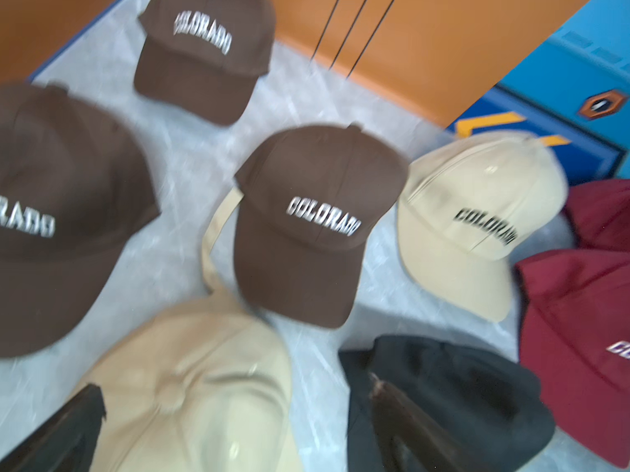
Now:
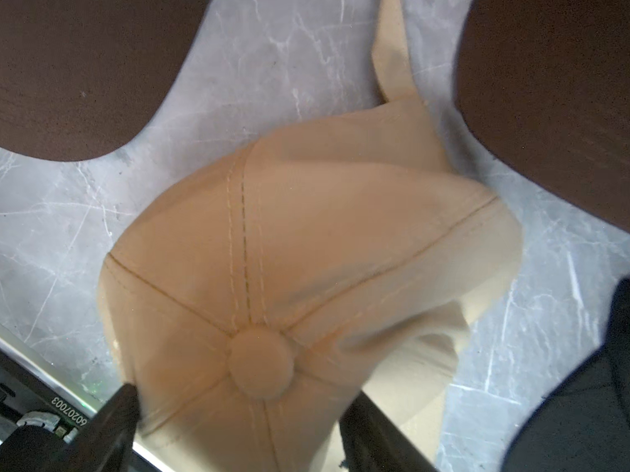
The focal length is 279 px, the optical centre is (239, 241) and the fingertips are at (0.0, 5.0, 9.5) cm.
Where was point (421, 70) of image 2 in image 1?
[224, 277]
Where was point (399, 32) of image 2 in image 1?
[211, 264]
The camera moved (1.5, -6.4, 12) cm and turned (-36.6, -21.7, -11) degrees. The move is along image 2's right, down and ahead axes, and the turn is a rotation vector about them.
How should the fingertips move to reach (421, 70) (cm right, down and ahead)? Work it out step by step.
In image 1: (224, 277)
Lens distortion: small
Without the rotation = (224, 277) rotated by (36.6, 21.7, 11) degrees = (354, 88)
Shift in x = 354 - 421 = -67 px
Pixels from centre = 354 - 239 = 115 px
Depth = (focal length * move right - pixels from centre * move ahead) / shift = (279 * 1.5 - 115 * 12) / (-67) = (418.5 - 1380) / (-67) = -961.5 / (-67) = 14.4 cm
Right of the camera ≈ 9.4 cm
Down from the camera ≈ -8.2 cm
From the fingertips = (right, down, depth) - fingertips = (9.4, -8.2, 14.4) - (0.0, 5.0, 9.5) = (9.4, -13.2, 4.9) cm
Would the fingertips close on that exact spot? no
